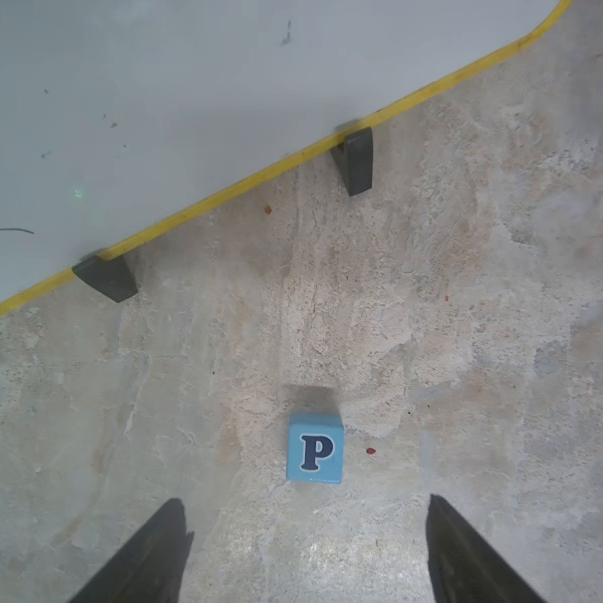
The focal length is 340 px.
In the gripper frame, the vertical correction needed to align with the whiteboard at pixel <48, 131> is 89 mm up.
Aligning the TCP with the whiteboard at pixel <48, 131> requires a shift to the left.
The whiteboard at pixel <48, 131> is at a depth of 116 mm.
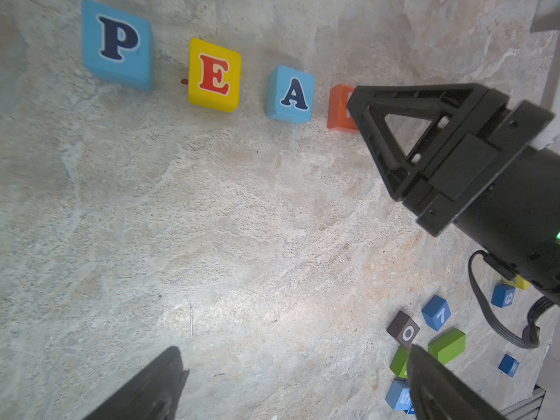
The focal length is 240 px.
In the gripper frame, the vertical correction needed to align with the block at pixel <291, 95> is 86 mm up.
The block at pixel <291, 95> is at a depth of 161 mm.
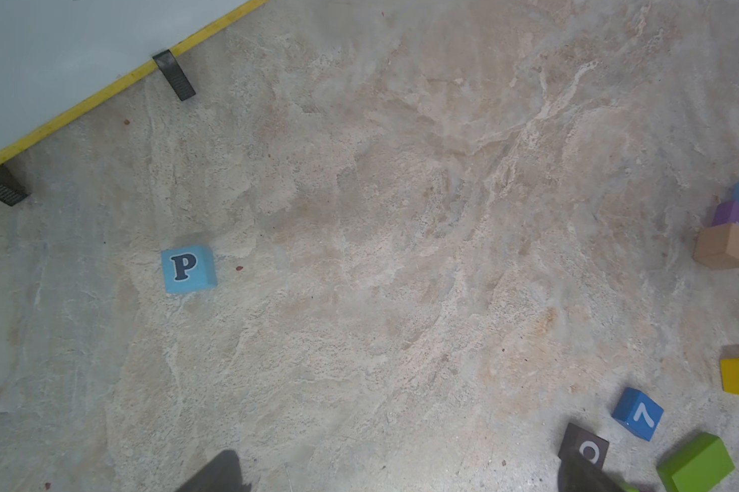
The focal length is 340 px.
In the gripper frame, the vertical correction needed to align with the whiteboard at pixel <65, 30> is 118 mm up.
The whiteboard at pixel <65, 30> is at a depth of 213 mm.
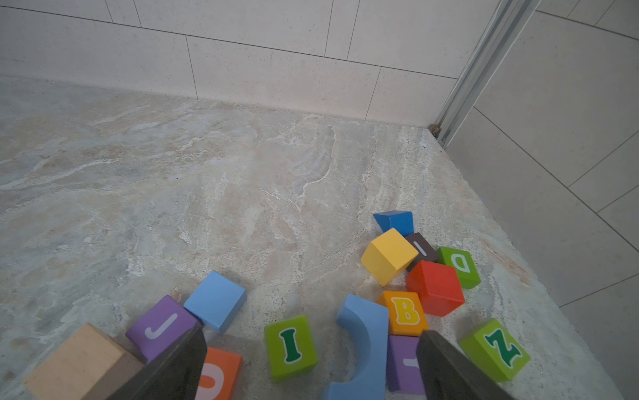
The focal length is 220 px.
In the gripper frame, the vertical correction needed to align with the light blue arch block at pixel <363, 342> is 50 mm down.
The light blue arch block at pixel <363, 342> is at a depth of 147 mm.
